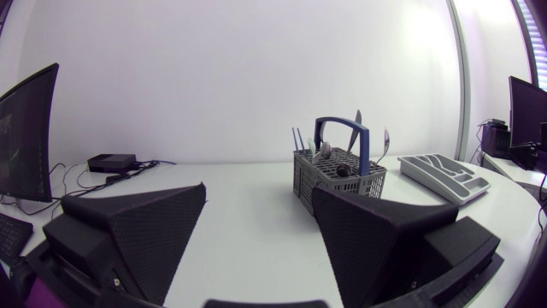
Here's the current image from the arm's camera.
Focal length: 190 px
the basket at pixel 338,174 further than 0.8 meters from cam
[a] No
[b] Yes
a
What is the depth value of point 375,139?
[a] 1.271 meters
[b] 1.923 meters
[c] 0.839 meters
c
For this image, is the camera closer to point 259,9 or not, when compared with point 105,183?
[a] Yes
[b] No
b
